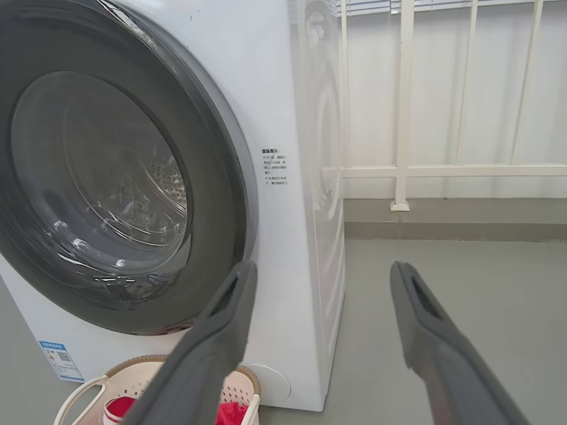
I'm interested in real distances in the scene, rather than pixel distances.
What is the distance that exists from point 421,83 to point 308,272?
1.020 meters

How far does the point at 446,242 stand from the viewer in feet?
3.726

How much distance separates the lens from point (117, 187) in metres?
0.562

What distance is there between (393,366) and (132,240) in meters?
0.560

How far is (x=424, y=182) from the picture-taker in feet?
4.453

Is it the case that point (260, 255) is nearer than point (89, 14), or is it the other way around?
point (89, 14)

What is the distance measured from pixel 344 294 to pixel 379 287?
0.110 m

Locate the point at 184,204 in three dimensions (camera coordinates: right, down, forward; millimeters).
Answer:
(-148, -11, 516)

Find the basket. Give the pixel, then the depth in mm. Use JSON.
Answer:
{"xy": [71, 400], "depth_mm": 534}

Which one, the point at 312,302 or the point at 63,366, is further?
the point at 63,366

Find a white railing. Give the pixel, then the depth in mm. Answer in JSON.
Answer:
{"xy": [528, 171], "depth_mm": 1124}

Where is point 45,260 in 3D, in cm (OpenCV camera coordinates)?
(-38.4, 7.8, 56.5)

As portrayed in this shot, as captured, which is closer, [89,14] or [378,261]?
[89,14]

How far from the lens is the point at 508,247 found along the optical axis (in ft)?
3.475

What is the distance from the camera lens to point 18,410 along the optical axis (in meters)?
0.714

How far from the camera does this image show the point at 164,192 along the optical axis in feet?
1.722

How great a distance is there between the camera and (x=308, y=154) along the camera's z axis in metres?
0.450

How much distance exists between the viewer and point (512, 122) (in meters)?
1.162

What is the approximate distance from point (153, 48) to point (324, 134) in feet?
0.968
